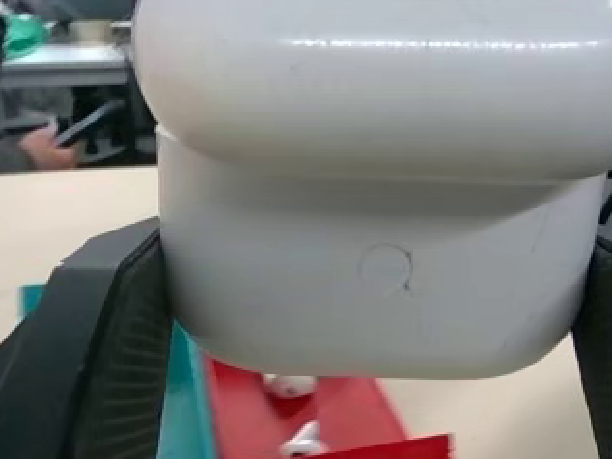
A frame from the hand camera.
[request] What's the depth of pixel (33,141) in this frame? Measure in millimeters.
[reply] roughly 976 mm
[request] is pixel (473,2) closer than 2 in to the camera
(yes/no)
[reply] no
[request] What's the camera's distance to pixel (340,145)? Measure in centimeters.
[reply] roughly 7.3 cm
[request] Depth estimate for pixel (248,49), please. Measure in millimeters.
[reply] roughly 71 mm
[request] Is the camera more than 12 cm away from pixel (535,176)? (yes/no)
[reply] no
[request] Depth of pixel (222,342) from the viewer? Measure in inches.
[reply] roughly 3.6 in
